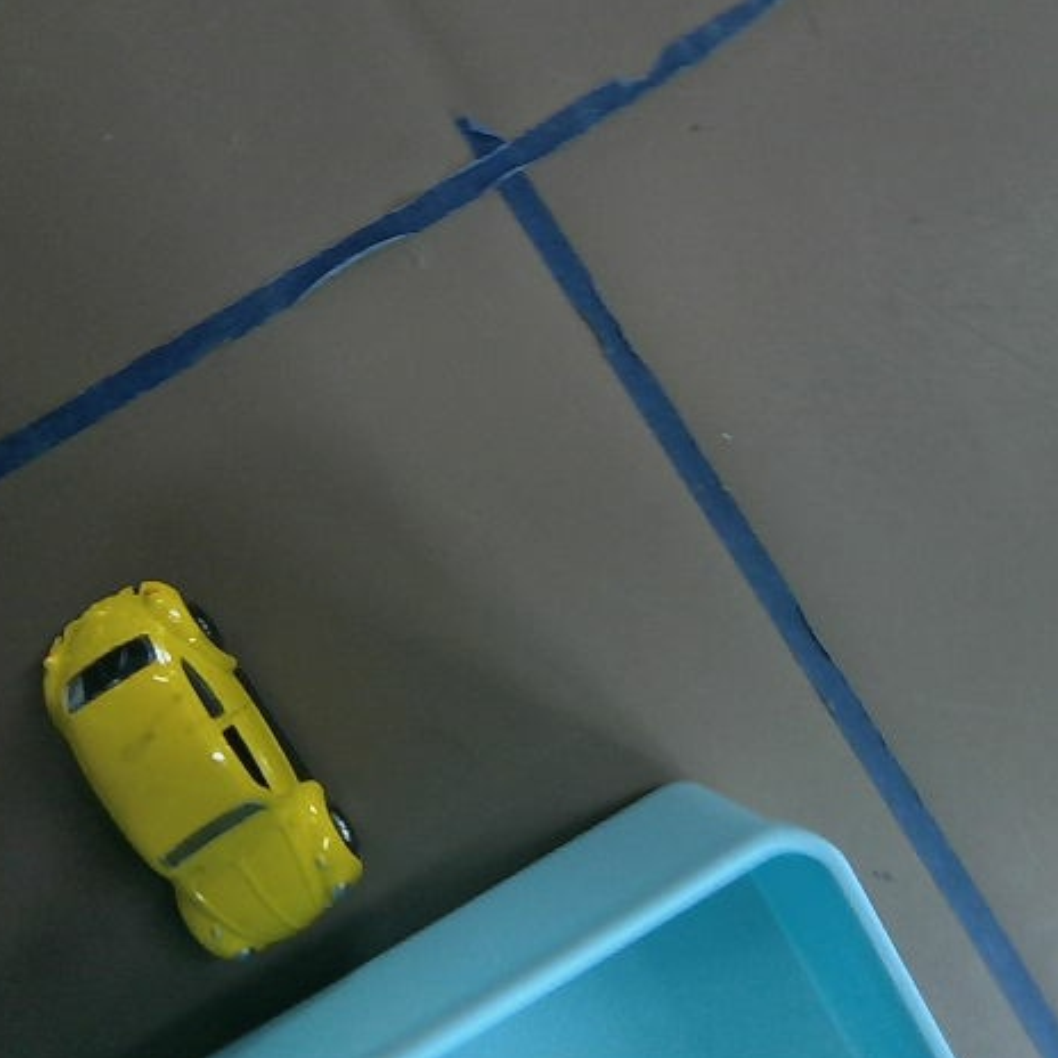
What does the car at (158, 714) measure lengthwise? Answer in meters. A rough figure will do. Approx. 0.11 m.
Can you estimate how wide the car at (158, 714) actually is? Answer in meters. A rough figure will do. Approx. 0.05 m.
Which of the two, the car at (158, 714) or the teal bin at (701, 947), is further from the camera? The teal bin.
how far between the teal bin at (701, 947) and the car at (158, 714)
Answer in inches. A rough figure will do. Approx. 7 in.
